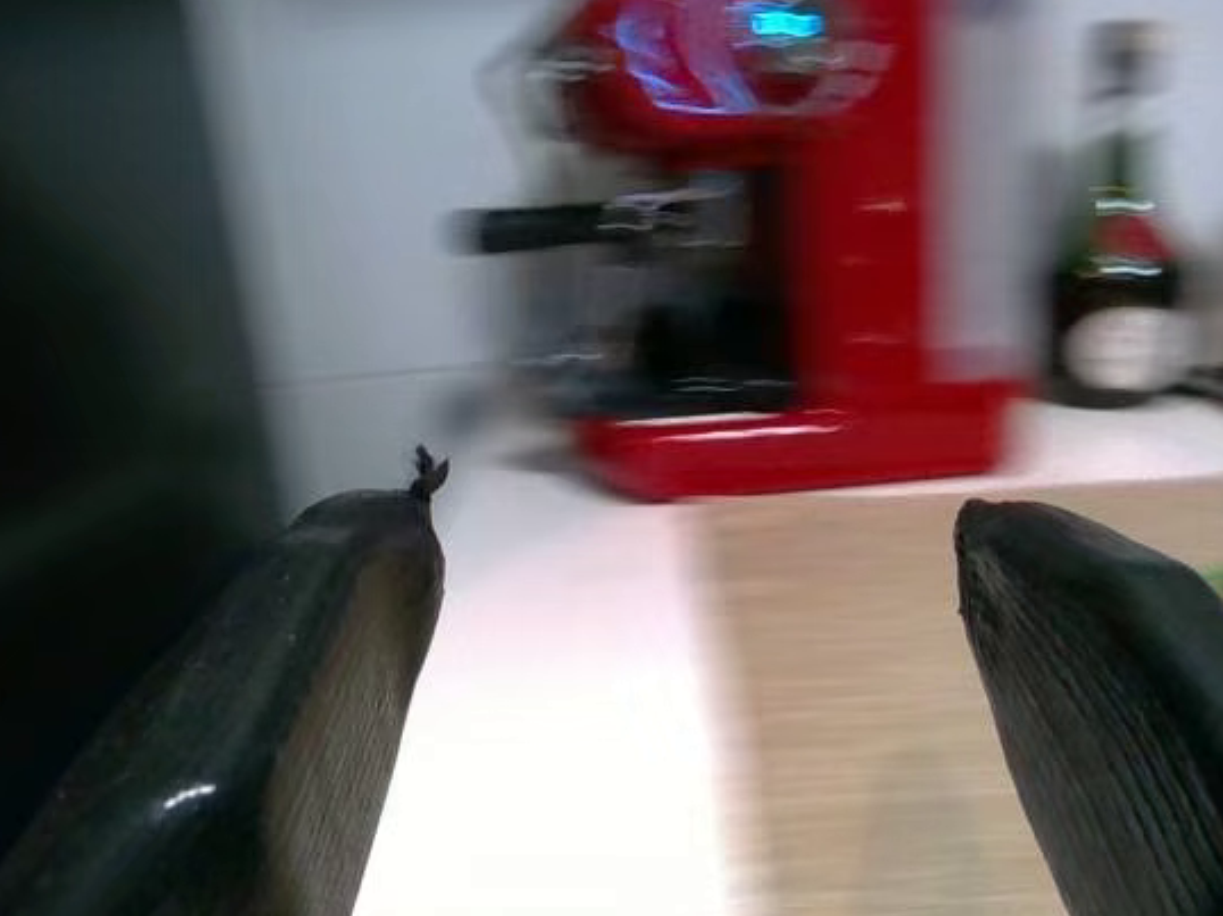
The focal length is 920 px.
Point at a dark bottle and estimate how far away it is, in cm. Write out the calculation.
Pixel: (1119, 276)
Endpoints: (1118, 406), (1127, 24)
Apparent size = sqrt((1127 - 1118)^2 + (406 - 24)^2) = 382 px
Actual size ≈ 24.2 cm
Depth = focal length * actual size / apparent size = 920 * 24.2 / 382 = 58.3 cm
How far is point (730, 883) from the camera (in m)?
0.210
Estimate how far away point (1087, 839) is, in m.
0.075
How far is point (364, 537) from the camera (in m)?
0.080
